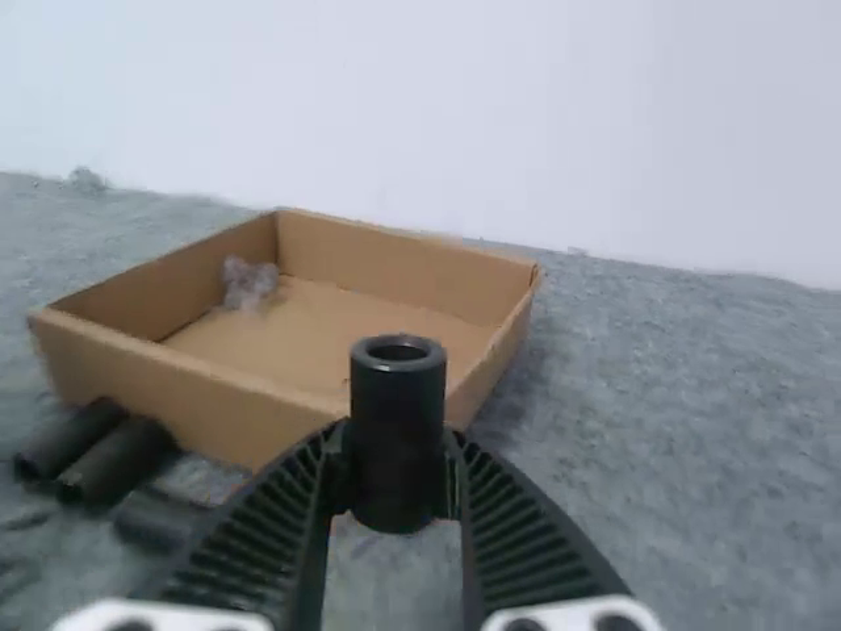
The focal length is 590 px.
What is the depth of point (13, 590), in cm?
16.6
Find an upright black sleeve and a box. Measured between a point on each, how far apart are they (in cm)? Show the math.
Upright black sleeve: pixel (397, 420), depth ≈ 11.1 cm
Box: pixel (145, 360), depth ≈ 19.7 cm
Offset in the image plane ≈ 8.9 cm
Depth offset = 19.7 − 11.1 = 8.6 cm
Straight-line distance = √(offset in the image plane² + depth offset²) = √(8.9² + 8.6²) = 12.4 cm
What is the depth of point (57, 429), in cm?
20.5
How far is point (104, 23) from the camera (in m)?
0.433
